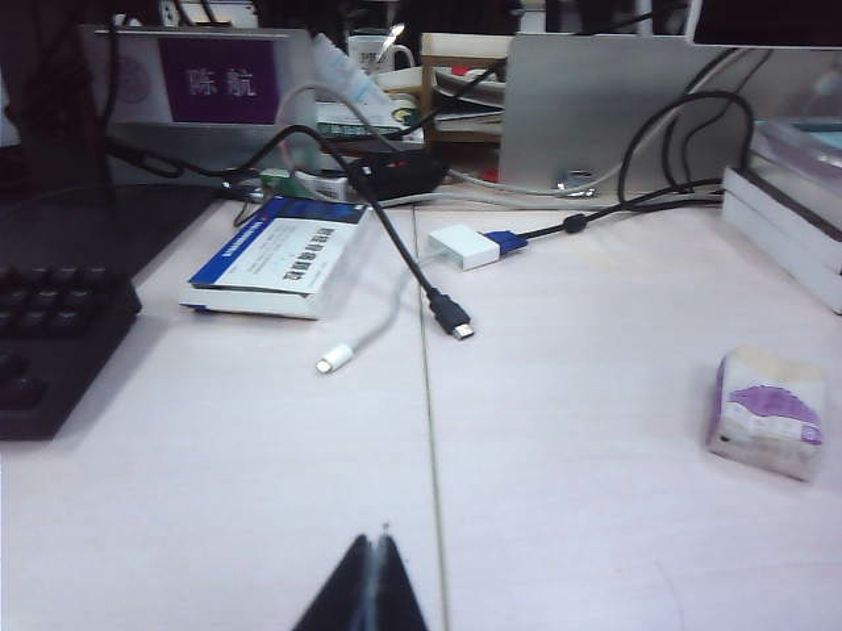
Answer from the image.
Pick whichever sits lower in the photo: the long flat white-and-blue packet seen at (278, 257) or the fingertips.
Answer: The fingertips
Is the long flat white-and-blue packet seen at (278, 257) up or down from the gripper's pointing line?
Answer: Down
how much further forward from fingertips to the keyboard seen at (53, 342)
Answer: About 22.8 centimeters
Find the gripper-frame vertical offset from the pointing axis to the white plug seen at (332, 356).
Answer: Down: 12.7 centimeters
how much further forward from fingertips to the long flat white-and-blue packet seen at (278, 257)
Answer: About 36.4 centimeters
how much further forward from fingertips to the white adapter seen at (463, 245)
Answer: About 41.7 centimeters
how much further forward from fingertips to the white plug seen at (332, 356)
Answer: About 25.6 centimeters
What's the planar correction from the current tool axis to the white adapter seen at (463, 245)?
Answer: Right: 3.2 centimeters; down: 11.6 centimeters
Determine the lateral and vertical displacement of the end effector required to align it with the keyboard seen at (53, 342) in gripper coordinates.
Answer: Left: 21.1 centimeters; down: 10.1 centimeters
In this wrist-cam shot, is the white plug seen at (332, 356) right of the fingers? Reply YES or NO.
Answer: NO
